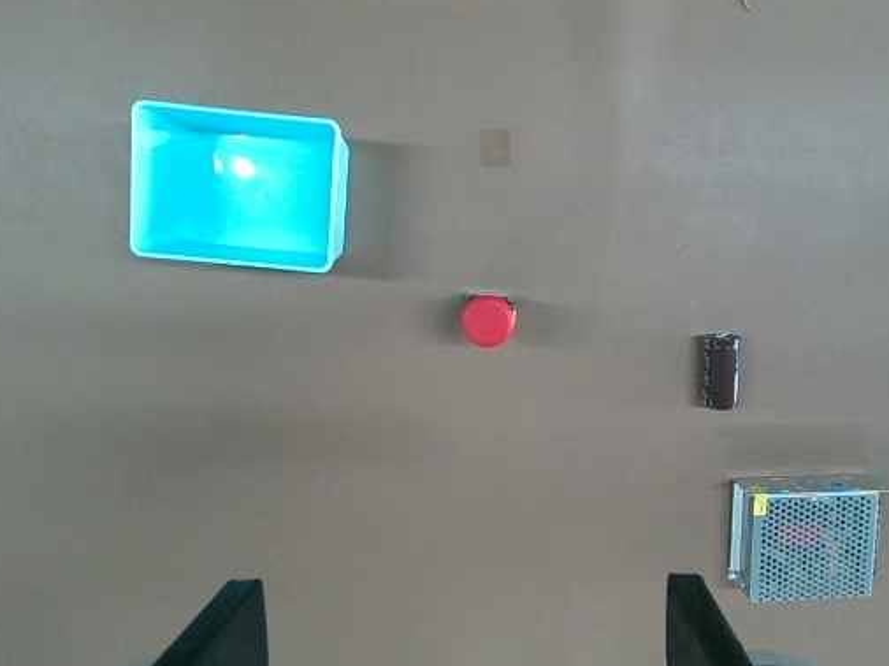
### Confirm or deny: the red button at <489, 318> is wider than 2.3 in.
No

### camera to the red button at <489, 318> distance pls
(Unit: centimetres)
About 51 cm

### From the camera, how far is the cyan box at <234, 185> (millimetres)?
About 555 mm

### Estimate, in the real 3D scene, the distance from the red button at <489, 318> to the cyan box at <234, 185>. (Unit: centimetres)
About 24 cm

